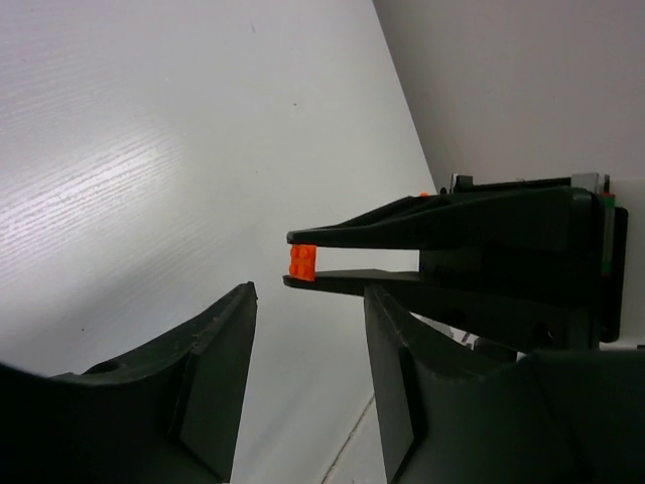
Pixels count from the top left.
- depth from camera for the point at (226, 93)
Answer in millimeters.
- 395 mm
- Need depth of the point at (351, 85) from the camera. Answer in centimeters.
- 55.2 cm
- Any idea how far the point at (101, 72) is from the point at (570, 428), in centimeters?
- 37.1 cm
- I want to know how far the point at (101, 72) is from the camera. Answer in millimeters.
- 309 mm
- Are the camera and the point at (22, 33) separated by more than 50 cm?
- No
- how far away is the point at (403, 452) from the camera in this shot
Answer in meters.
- 0.077 m
